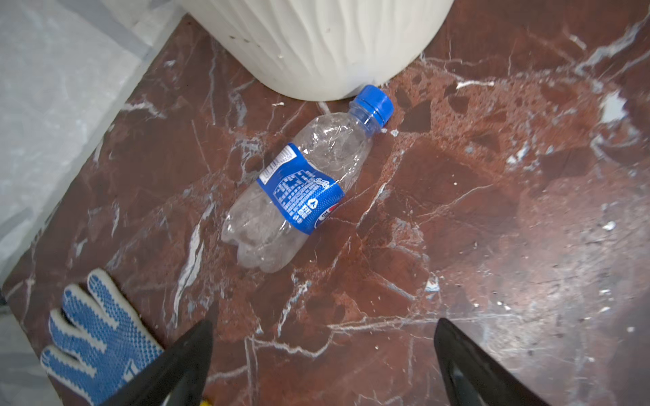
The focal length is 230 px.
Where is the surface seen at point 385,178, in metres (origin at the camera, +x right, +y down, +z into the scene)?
(0.052, -0.019, 0.193)

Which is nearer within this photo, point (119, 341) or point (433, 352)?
point (433, 352)

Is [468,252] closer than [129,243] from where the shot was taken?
Yes

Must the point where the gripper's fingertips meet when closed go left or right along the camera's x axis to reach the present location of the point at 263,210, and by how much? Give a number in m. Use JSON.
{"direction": "left", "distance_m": 0.043}

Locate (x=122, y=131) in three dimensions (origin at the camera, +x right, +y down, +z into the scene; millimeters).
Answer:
(-233, -76, 263)

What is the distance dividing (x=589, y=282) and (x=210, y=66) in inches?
14.41

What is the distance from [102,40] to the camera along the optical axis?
0.251 m

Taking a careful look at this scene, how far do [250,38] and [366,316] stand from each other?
0.663 feet

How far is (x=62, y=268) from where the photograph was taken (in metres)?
0.270

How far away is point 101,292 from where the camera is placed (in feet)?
0.816

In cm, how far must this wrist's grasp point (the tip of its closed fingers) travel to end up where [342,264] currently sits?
10.4

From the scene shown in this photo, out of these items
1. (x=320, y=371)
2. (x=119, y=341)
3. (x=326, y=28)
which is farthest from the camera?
(x=119, y=341)

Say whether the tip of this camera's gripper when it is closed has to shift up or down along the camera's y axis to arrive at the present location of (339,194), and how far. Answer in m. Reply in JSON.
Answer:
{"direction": "up", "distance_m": 0.056}

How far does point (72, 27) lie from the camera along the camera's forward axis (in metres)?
0.229

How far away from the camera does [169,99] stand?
250mm

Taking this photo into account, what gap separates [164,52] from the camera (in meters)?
0.256

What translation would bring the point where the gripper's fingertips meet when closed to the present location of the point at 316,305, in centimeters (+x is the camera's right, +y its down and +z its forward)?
(-0.6, 3.3, 10.6)

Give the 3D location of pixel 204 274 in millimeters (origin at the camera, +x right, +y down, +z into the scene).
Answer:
(-118, 67, 226)

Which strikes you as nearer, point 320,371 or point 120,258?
point 320,371

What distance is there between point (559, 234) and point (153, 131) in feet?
1.247

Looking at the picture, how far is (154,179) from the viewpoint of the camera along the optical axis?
0.248 meters

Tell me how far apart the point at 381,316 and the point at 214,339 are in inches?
6.29

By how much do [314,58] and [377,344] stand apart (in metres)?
0.204

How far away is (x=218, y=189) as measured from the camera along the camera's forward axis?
22.9 cm

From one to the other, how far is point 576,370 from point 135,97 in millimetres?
459

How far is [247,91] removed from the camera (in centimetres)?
22.9

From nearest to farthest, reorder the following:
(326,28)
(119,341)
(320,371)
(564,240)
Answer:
(326,28), (564,240), (320,371), (119,341)
